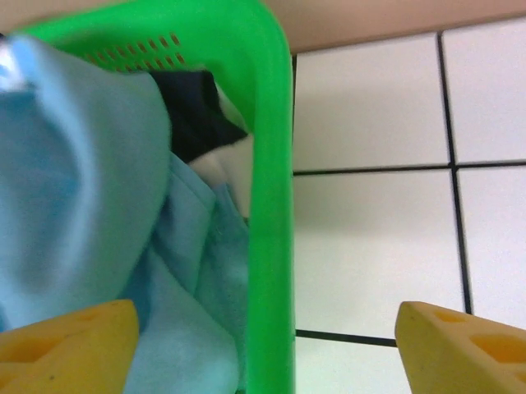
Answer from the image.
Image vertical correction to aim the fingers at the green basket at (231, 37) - up
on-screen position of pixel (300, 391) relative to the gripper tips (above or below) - below
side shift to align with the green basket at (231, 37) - left by 1.6 centimeters
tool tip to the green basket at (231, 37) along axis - 10.4 centimeters
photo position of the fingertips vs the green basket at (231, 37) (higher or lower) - lower
